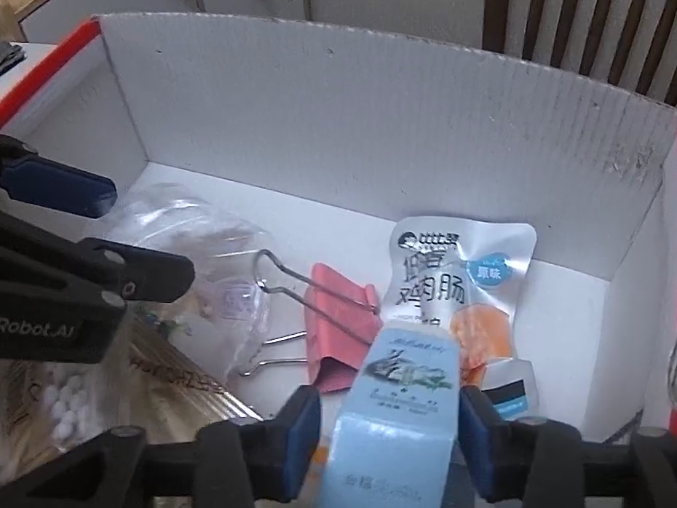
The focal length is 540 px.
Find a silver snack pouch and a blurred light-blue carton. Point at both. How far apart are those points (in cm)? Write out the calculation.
Silver snack pouch: pixel (456, 276), depth ~ 23.7 cm
Blurred light-blue carton: pixel (394, 444), depth ~ 13.1 cm
Gap across the image ~ 5.0 cm
Depth gap = 23.7 - 13.1 = 10.6 cm
Straight-line distance = sqrt(gap across the image**2 + depth gap**2) = sqrt(5.0**2 + 10.6**2) = 11.7 cm
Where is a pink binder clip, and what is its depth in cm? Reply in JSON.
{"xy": [341, 318], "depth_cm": 22.1}
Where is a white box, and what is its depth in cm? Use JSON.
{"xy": [372, 124], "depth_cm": 23.1}
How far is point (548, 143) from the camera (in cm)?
20.6
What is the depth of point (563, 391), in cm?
22.7
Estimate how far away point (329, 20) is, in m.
1.03
